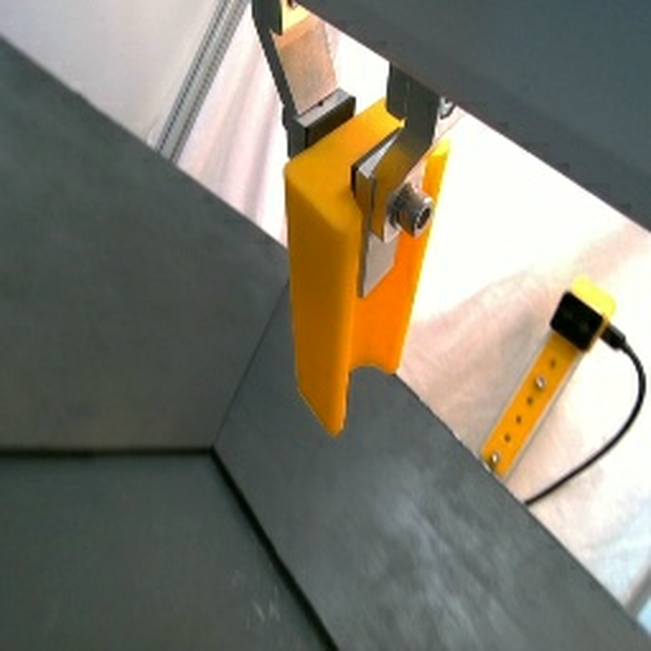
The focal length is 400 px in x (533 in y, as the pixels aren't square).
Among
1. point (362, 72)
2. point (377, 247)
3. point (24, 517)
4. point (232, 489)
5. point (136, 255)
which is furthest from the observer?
point (362, 72)

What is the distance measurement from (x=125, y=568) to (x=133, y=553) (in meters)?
0.012

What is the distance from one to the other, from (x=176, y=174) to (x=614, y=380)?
1.621 ft

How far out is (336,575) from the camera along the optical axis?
0.333m

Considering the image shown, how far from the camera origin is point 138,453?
0.330m

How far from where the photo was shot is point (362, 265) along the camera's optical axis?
0.129 m

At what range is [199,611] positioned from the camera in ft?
0.865

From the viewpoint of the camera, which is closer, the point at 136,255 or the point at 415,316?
the point at 136,255

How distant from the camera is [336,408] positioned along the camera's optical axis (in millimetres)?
176

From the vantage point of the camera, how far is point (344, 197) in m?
0.122

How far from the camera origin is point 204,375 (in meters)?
0.395

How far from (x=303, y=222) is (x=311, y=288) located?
0.068 feet

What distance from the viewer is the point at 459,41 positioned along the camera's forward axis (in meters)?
0.070

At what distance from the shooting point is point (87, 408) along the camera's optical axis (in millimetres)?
292

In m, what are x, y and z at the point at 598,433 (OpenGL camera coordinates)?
(0.310, -0.087, -0.435)

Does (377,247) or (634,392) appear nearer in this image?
(377,247)

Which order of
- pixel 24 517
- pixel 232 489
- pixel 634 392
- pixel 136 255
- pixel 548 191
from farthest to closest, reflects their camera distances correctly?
1. pixel 548 191
2. pixel 634 392
3. pixel 232 489
4. pixel 136 255
5. pixel 24 517

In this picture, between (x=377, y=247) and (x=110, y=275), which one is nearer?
(x=377, y=247)

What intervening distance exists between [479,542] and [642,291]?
28.2cm

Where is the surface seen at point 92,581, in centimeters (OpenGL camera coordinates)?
(-13.2, -11.1, -23.1)

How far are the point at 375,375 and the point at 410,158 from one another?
35.9 cm

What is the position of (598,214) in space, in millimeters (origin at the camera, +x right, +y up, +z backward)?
(321, 97, -451)

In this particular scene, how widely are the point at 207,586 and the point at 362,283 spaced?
232 mm
